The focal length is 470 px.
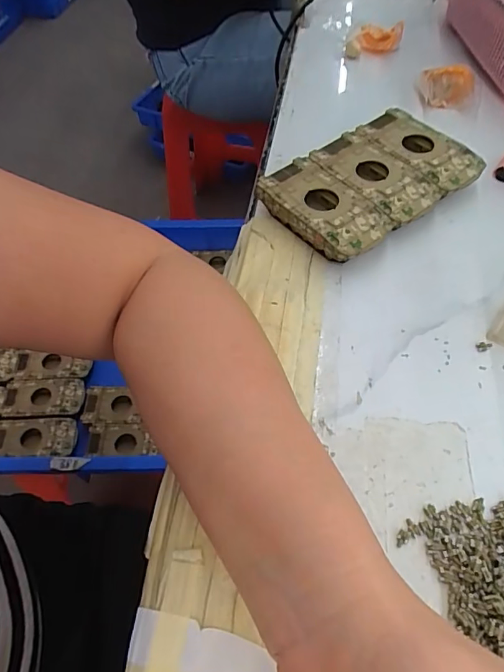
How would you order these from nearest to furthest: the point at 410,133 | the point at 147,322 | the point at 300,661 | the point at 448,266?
the point at 300,661 < the point at 147,322 < the point at 448,266 < the point at 410,133

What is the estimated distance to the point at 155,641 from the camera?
0.211 m

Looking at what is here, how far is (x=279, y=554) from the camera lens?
160 millimetres

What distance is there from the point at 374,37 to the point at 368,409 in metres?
0.412

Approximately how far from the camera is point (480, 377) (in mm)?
279

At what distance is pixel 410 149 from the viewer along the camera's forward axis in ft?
1.202

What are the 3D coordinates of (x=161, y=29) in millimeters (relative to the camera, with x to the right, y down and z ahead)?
(-159, -539, 823)

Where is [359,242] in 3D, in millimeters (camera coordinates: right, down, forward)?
(72, -62, 313)

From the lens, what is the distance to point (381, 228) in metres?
0.322

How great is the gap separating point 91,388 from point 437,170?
0.459 meters

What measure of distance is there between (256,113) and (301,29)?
364 millimetres

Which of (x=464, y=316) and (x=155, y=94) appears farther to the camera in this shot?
(x=155, y=94)

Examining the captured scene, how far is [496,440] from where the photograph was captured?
25.7cm

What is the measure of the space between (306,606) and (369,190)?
27.8cm

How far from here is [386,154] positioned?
0.360 meters

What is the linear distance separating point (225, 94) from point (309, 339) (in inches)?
27.46

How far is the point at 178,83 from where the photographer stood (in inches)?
34.02

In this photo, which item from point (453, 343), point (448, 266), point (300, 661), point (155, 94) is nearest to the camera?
point (300, 661)

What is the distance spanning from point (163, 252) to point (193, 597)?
180 millimetres

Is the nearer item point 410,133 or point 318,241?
point 318,241

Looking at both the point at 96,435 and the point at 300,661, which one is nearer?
the point at 300,661

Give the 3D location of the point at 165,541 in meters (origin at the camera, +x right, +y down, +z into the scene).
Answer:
(-0.043, 0.103, 0.234)

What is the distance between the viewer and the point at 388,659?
124 millimetres
